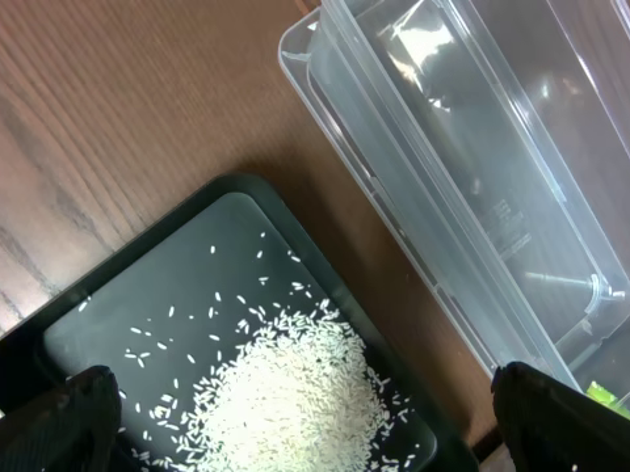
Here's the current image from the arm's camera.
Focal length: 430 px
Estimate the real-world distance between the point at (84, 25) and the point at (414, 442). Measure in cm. 36.4 centimeters
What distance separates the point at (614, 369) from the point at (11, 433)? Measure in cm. 42.4 centimeters
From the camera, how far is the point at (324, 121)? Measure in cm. 29.3 centimeters
